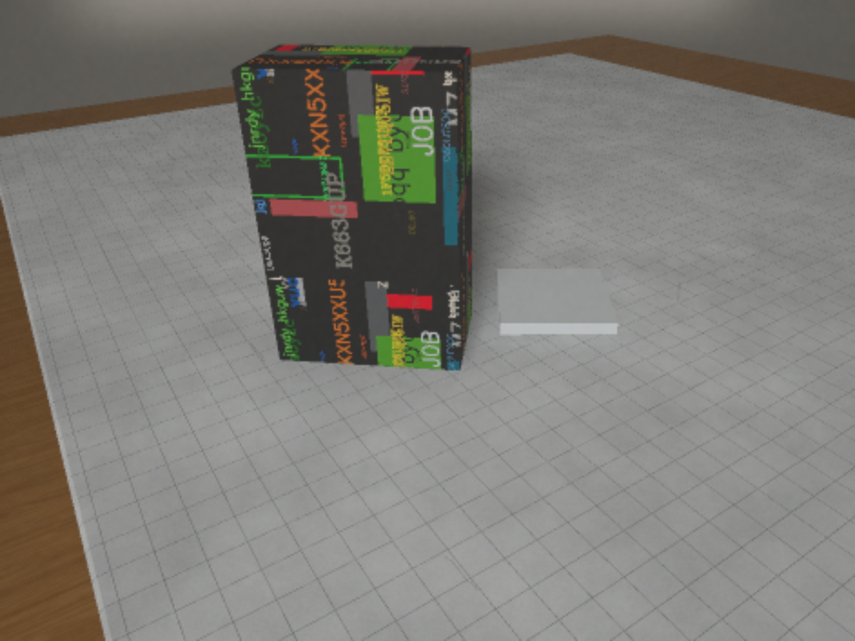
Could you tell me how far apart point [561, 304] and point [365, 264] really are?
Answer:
About 12.6 cm
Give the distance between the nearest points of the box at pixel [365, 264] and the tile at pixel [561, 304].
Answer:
About 1.6 cm
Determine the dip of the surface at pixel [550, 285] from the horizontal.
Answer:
About 0°
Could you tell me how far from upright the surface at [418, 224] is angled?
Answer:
About 0°
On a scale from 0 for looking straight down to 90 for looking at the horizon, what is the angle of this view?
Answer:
About 58°
